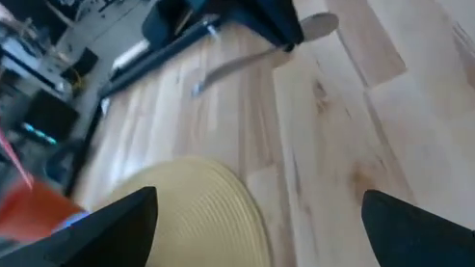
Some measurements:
If the orange cup slid straight away from the gripper, which way would it move across this image, left or right?
left
Coming at the orange cup from the side nearest the gripper: is that from the right or left in the image?
right
